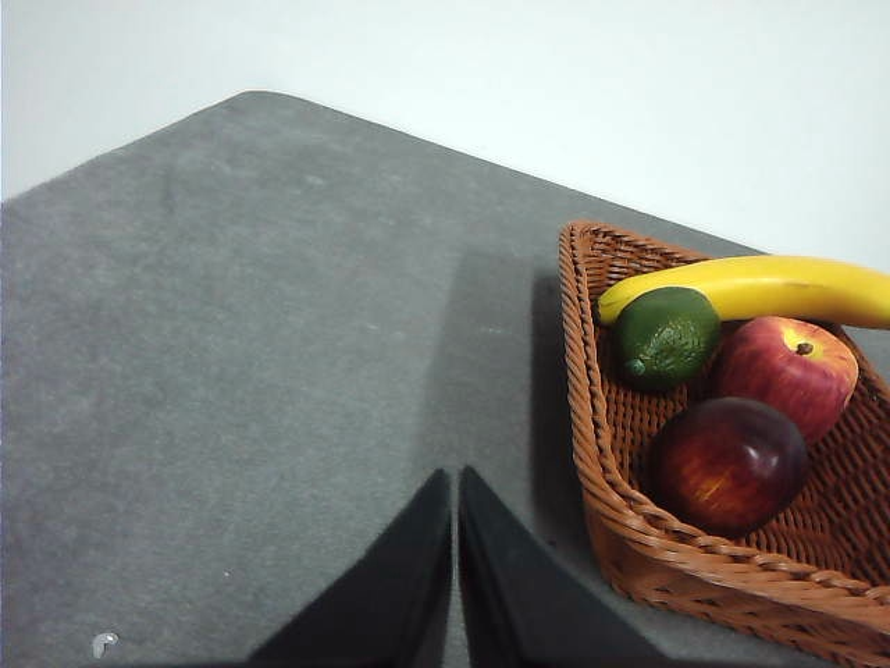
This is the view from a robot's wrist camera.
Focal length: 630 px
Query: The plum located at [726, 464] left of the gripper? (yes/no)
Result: no
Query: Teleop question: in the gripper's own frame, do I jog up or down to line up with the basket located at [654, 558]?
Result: Go down.
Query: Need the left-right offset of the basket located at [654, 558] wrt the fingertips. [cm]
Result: Should be 6.6 centimetres right.
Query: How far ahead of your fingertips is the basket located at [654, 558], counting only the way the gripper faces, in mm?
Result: 69 millimetres in the pointing direction.
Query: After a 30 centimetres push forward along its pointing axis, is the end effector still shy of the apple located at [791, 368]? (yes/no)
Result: no
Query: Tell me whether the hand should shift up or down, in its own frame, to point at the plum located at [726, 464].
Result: Go down.
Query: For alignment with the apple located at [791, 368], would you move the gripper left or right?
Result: Looks like right.
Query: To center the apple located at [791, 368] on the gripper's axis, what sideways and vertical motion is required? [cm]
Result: It's 17.0 centimetres right and 5.8 centimetres down.
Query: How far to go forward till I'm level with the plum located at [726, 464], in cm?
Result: Estimated 12.3 centimetres.
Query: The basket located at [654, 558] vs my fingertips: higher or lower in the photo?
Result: In the photo, the basket located at [654, 558] appears lower than the fingertips.
